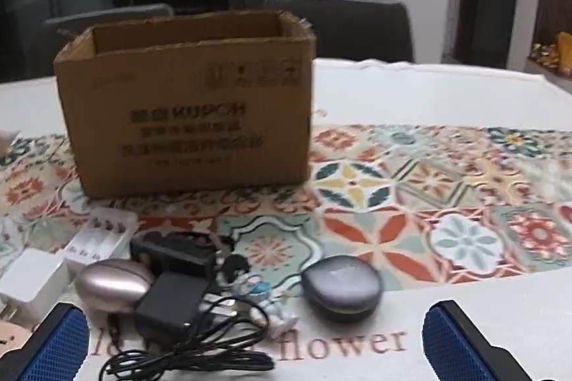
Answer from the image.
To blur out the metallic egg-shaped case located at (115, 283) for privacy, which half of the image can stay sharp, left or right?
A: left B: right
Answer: B: right
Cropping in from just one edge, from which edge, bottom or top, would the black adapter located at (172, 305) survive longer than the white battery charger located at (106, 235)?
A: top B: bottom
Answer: A: top
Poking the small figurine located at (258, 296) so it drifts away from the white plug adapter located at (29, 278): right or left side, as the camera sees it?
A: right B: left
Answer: B: left
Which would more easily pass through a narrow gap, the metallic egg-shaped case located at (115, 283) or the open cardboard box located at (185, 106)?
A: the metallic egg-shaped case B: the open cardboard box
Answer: A: the metallic egg-shaped case
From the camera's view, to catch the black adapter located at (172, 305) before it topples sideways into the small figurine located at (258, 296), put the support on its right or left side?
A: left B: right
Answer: B: right
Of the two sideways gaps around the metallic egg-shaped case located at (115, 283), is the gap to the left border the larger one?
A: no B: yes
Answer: A: no
